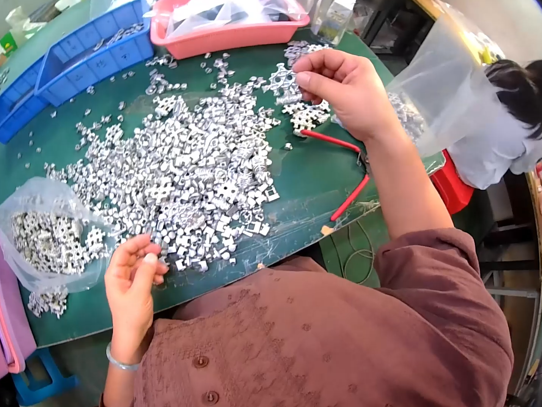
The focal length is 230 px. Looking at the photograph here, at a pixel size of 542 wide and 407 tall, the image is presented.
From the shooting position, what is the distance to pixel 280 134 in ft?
1.198

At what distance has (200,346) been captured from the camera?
173 mm

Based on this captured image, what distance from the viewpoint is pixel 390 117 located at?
189 millimetres

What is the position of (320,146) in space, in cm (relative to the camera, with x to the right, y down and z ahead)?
(8.2, -9.4, 37.1)

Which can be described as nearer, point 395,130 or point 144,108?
point 395,130

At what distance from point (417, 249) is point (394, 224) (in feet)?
0.198

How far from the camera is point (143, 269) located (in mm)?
224

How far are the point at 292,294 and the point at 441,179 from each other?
90.3cm

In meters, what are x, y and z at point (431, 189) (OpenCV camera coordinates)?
(0.200, -0.019, 0.238)

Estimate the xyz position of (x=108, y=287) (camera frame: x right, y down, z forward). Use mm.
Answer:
(-181, 94, 203)

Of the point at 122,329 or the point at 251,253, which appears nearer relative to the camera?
the point at 122,329

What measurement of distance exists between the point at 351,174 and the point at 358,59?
21.1 cm

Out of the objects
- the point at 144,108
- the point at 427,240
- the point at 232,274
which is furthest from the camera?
the point at 144,108

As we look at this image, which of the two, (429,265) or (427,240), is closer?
(429,265)

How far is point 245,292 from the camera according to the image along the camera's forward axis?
0.225 meters

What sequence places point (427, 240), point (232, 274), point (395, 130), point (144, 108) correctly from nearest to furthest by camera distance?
point (395, 130), point (427, 240), point (232, 274), point (144, 108)

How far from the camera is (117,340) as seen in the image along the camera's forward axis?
0.196 m

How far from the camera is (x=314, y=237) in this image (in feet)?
1.111

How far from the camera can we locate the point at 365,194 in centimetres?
36.4

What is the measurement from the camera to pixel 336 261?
3.445ft

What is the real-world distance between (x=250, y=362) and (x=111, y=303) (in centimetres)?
17.0

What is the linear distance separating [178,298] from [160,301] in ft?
0.100

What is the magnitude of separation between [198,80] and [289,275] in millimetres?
365
